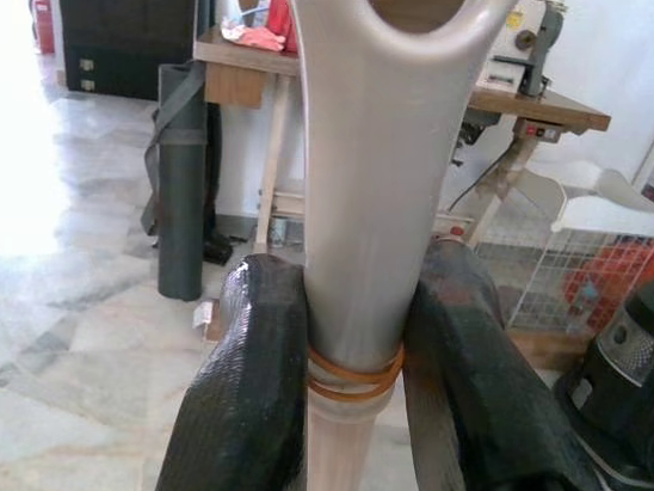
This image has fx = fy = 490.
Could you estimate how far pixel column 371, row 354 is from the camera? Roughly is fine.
0.09 m.
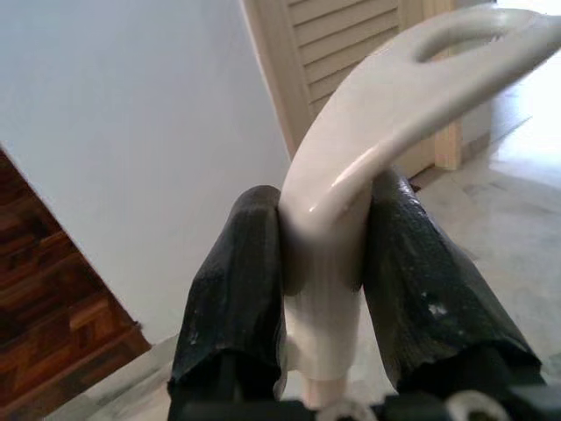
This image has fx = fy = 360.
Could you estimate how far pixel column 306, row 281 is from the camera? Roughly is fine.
0.08 m.
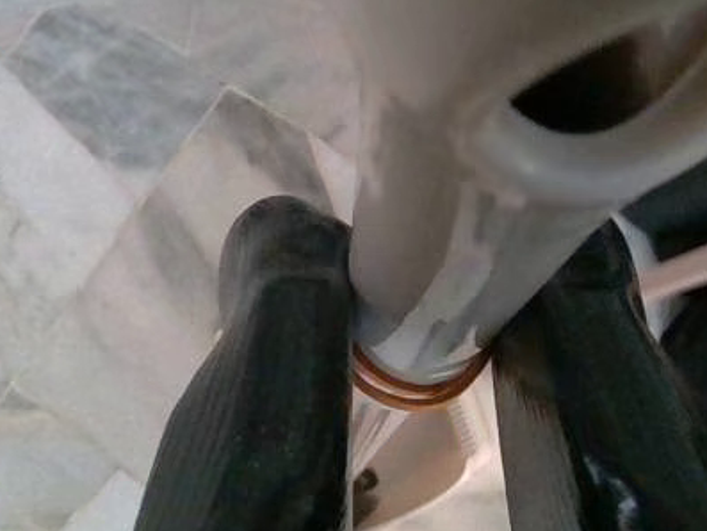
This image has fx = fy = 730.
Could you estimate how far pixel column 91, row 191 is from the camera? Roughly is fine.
0.79 m.
